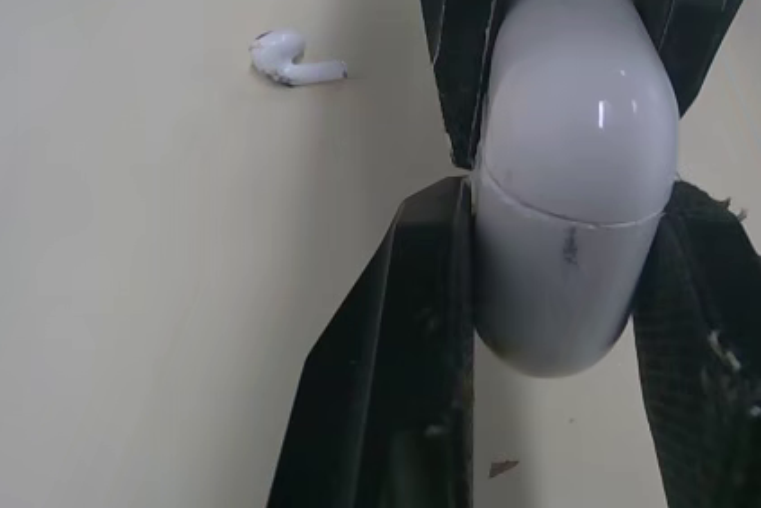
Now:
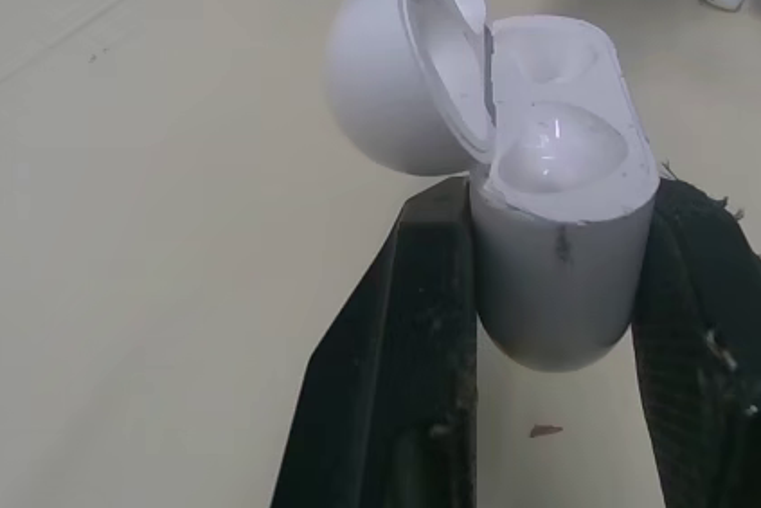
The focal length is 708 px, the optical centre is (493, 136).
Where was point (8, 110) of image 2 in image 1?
out of view
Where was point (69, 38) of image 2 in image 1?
out of view
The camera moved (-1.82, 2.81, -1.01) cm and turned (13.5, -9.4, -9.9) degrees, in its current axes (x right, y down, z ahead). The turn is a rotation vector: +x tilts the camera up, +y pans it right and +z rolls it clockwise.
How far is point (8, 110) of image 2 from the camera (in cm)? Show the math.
In image 1: out of view, so can't triangulate
Depth ≈ 26.2 cm
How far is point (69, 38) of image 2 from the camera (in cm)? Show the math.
In image 1: out of view, so can't triangulate
Depth ≈ 30.2 cm
